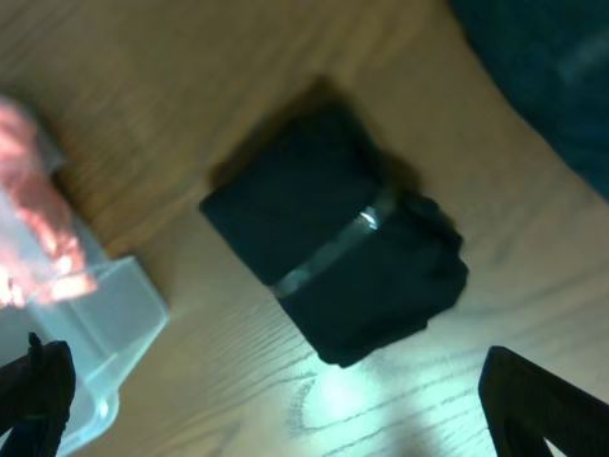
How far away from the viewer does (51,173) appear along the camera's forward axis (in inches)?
13.41

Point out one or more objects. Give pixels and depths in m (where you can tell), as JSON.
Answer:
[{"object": "dark blue cloth", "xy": [560, 76], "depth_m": 0.275}, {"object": "band", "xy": [324, 257]}]

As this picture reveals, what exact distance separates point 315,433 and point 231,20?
35.3 centimetres

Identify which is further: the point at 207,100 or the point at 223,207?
the point at 207,100

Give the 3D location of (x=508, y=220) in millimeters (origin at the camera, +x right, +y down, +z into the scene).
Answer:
(154, -6, 322)

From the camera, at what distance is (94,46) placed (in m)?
0.328

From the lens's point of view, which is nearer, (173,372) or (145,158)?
(145,158)

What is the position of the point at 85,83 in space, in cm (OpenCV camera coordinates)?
(-18.5, -12.3, 33.4)

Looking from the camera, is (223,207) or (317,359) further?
(317,359)

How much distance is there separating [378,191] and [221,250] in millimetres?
145

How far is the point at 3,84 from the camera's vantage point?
1.117 ft

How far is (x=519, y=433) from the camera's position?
0.285 feet

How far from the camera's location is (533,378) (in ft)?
0.266

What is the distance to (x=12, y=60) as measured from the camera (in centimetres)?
33.6

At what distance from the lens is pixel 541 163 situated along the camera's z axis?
31.3cm

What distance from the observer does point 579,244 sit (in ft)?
1.051

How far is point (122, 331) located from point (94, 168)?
5.74 inches

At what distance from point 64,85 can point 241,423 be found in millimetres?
336
